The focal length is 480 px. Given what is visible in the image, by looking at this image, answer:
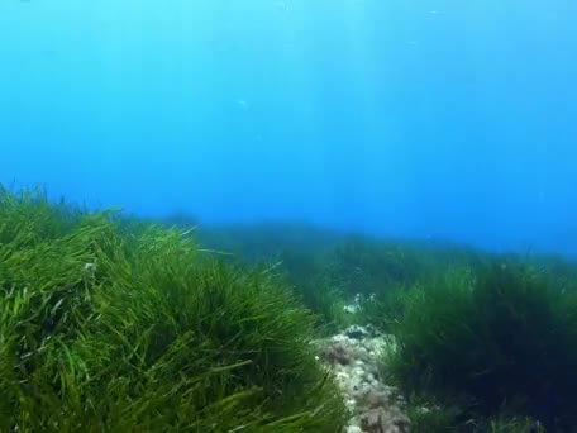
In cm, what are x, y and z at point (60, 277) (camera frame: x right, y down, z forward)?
(-134, 36, 274)

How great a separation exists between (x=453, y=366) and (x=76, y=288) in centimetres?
285

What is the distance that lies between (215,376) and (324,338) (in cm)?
239

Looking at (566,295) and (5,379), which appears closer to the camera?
(5,379)

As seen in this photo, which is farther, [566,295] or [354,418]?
[566,295]

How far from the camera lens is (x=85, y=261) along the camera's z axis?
324 centimetres

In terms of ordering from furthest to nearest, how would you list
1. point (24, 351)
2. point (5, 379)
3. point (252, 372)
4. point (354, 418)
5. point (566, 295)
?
point (566, 295), point (354, 418), point (252, 372), point (24, 351), point (5, 379)

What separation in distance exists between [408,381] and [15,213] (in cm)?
332

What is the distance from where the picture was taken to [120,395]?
5.25ft

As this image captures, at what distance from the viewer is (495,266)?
4.38 meters

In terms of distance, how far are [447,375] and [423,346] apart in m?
0.27

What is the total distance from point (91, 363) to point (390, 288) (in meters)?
5.36

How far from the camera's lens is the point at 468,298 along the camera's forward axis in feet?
13.5

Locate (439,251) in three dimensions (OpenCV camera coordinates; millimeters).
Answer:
(3560, 826, 11551)

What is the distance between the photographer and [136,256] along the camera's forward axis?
3.50m

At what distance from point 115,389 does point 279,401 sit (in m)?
0.90

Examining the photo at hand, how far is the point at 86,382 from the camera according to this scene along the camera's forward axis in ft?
5.93

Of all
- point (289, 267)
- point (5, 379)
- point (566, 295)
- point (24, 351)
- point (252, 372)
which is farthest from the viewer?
point (289, 267)

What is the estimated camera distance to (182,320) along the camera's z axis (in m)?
2.49

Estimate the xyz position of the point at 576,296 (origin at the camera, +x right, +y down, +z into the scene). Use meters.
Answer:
(2.32, 0.65, 4.01)

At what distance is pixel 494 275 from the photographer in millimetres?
4233

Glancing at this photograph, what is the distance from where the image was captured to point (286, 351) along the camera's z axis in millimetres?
2737

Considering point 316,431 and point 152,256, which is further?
point 152,256
